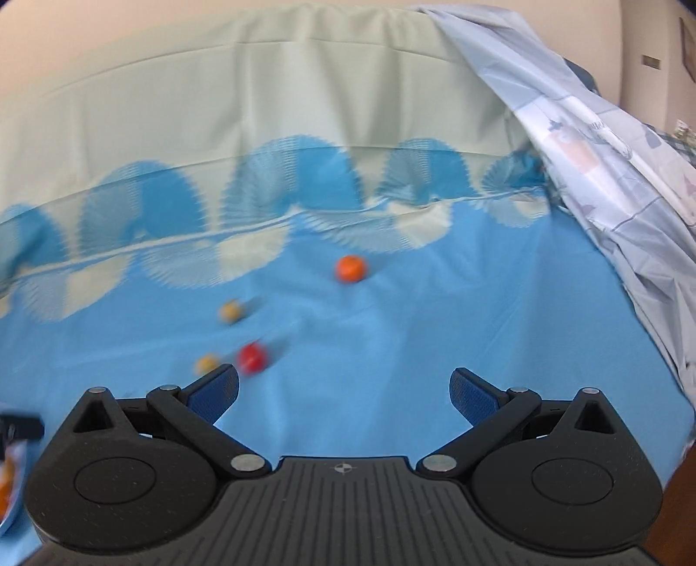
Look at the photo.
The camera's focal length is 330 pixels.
Please check if the orange fruit @ (349, 268)'s width goes beyond 1.8 cm.
Yes.

How much is the distance from the crumpled pale patterned sheet @ (609, 174) to the blue tablecloth @ (434, 340)? I need it in cm. Round it.
51 cm.

